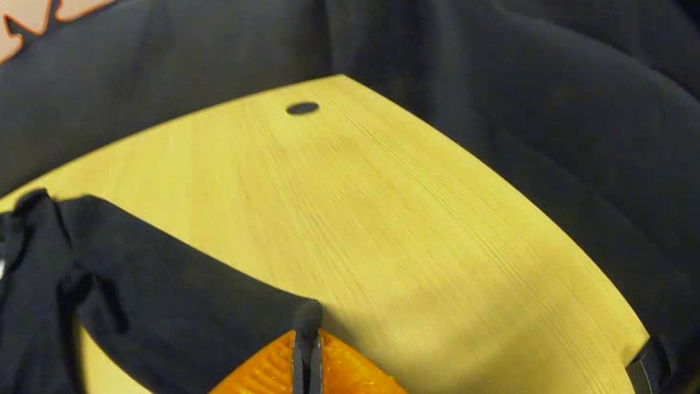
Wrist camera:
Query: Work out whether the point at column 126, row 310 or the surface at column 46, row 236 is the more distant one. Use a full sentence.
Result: Depth comparison of the point at column 126, row 310 and the surface at column 46, row 236: the farther is the surface at column 46, row 236.
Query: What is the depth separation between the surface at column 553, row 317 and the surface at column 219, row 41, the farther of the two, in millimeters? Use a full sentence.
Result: The distance from the camera to the surface at column 219, row 41 exceeds that to the surface at column 553, row 317 by 350 mm.
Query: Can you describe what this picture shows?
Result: A gripper with orange fingers is over a light wood-grain table with dark cloth lying on its left side and black material around its edges.
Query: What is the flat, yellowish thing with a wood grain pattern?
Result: It is a tabletop.
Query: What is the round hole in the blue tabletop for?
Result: The tabletop is yellowish wood, not blue.
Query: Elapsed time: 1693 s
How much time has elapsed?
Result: 1693 s
